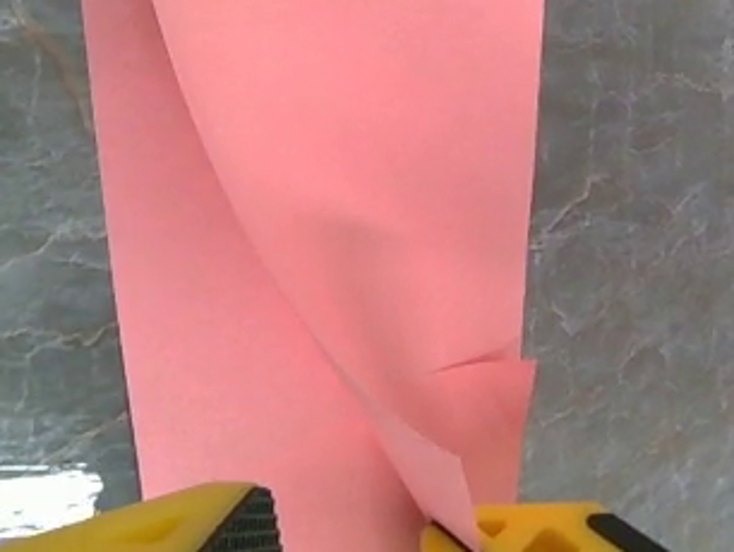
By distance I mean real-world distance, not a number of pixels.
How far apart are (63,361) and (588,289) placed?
0.439ft

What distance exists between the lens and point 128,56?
155 mm

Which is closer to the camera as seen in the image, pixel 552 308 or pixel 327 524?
pixel 327 524

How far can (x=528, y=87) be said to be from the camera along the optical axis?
0.688 feet

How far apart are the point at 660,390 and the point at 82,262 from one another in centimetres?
18.3

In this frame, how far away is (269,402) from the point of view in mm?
194

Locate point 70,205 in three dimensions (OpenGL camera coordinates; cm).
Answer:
(-4.6, 1.2, -15.8)

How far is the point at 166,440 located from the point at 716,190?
17.2cm

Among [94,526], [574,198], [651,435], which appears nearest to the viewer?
[94,526]

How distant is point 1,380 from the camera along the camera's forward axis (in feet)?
0.528

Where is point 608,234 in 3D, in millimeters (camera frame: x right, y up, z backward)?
(63, 11, -243)

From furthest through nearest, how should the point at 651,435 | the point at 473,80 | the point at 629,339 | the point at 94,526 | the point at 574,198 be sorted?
the point at 651,435, the point at 629,339, the point at 574,198, the point at 473,80, the point at 94,526

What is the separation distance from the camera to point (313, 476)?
0.206 m

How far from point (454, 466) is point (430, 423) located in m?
0.019

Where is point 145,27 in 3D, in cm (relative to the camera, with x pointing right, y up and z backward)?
(-3.5, 4.0, -15.5)

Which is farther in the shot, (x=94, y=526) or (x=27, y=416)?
(x=27, y=416)

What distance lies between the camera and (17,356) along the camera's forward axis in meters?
0.161

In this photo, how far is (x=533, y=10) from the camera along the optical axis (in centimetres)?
20.3

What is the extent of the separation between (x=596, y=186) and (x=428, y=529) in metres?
0.092

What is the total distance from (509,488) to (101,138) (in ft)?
0.461

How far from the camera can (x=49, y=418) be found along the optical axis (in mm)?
168

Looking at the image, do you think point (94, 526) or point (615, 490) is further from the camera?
point (615, 490)

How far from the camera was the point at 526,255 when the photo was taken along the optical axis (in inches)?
8.92
